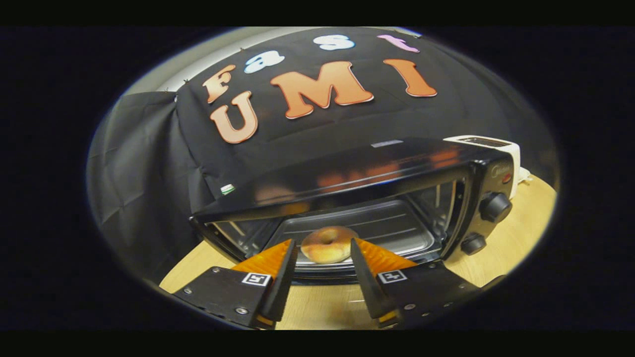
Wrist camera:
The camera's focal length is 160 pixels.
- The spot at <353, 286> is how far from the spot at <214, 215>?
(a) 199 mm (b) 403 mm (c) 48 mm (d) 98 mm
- (a)
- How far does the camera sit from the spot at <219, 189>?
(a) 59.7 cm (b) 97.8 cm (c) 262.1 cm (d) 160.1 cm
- (b)
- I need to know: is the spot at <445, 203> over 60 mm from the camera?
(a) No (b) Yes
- (b)
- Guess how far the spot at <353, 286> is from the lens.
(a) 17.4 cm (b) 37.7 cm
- (a)
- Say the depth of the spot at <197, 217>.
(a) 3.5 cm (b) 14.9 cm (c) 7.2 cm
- (b)
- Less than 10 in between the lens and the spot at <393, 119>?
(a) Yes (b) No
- (b)
